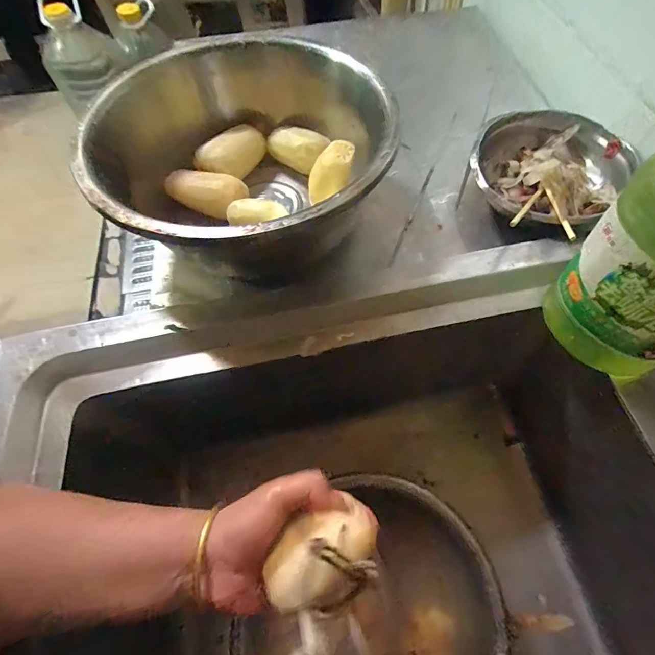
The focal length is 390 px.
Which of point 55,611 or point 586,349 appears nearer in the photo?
point 55,611

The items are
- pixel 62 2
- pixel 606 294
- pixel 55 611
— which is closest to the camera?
pixel 55 611

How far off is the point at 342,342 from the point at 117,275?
1.33 meters

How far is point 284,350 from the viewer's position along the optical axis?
40.0cm

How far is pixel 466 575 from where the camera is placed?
0.45 metres

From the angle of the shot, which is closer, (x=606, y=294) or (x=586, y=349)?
(x=606, y=294)

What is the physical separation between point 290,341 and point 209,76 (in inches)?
16.39

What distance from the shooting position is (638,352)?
312 millimetres

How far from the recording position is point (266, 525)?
29.2 cm

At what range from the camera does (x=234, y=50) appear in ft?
1.62

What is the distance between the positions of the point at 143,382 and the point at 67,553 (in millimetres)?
150

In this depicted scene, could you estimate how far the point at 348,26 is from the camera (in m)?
0.74

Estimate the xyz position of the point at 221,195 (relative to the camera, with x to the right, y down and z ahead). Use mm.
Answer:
(-122, -156, 464)

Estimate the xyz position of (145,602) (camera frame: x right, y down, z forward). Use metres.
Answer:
(-0.119, 0.181, 0.279)

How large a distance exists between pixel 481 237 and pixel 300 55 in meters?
0.33

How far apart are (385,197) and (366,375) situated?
242 millimetres

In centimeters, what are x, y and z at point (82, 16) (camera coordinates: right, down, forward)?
(-86.0, -110.2, 140.3)

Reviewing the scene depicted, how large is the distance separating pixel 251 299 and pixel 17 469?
0.849ft

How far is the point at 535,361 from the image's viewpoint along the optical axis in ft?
1.49

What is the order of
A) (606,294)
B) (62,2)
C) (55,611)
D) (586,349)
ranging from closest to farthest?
(55,611) < (606,294) < (586,349) < (62,2)

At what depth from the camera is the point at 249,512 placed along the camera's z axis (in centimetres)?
29.4

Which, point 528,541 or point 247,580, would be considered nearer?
point 247,580

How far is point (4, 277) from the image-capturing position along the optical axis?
1.60 m
